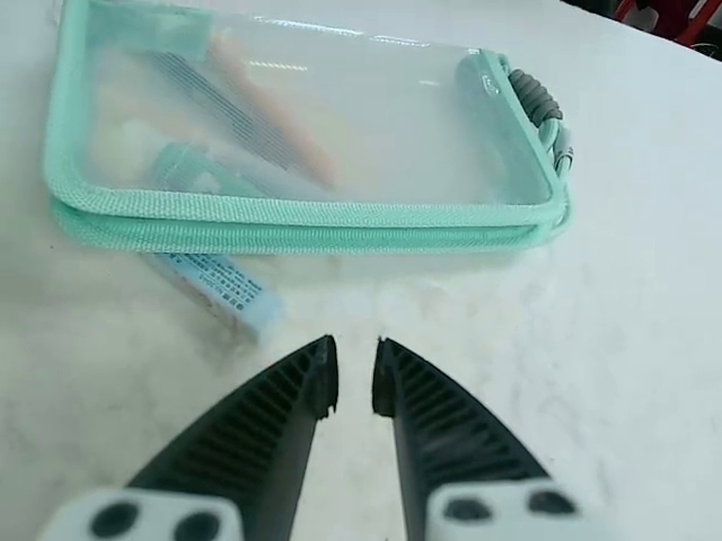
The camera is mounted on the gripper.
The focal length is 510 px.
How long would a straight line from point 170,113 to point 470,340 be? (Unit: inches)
7.1
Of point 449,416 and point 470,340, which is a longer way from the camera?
point 470,340
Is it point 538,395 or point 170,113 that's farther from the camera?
point 170,113
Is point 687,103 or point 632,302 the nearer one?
point 632,302
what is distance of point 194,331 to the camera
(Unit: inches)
7.7
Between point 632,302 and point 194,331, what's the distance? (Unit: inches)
8.1
